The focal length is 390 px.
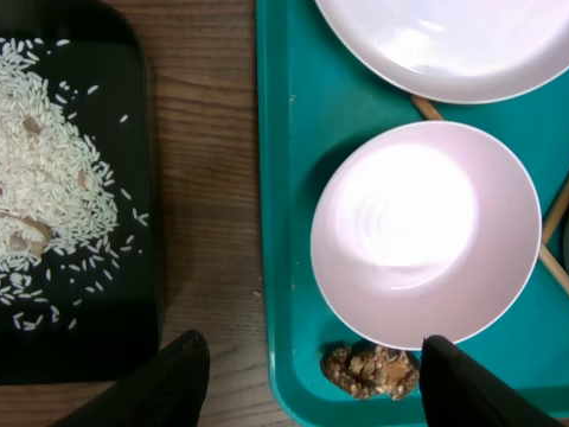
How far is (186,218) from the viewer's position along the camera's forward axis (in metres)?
0.23

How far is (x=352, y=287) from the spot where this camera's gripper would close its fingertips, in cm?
13.5

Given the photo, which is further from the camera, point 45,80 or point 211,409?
point 211,409

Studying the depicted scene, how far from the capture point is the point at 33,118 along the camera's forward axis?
21.6 centimetres

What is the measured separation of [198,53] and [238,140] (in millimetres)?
51

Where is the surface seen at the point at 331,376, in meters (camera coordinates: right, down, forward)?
(0.028, 0.097, 0.226)

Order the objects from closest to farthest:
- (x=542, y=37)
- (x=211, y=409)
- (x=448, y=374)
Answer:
(x=448, y=374)
(x=542, y=37)
(x=211, y=409)

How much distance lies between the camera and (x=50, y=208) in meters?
0.23

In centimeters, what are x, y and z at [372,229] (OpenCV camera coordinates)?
(5.2, 0.9, 22.1)

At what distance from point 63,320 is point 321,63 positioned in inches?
8.49

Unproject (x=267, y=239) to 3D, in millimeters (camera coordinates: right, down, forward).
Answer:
(-9, 15, 222)

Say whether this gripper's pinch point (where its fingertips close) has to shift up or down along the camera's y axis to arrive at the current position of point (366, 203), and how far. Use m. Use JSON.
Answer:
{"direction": "up", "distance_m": 0.040}

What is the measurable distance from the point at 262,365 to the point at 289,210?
0.11 metres

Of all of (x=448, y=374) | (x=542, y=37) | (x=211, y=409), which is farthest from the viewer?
(x=211, y=409)

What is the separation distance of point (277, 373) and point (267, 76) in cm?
17.4

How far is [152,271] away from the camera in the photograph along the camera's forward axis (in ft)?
0.76

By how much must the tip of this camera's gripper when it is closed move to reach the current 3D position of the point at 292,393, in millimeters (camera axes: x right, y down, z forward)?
(-2, 83, 154)

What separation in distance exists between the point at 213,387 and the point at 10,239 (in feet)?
0.49

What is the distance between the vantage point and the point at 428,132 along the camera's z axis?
193mm

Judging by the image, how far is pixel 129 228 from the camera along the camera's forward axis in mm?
232

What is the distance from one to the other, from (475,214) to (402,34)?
110 millimetres

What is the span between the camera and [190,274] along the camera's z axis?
9.48 inches

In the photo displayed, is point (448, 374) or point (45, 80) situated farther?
point (45, 80)

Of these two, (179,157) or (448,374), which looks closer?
(448,374)

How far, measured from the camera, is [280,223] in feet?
0.75

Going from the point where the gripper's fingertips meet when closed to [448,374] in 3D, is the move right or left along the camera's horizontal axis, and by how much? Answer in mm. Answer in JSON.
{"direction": "right", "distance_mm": 26}

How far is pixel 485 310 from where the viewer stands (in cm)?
20.9
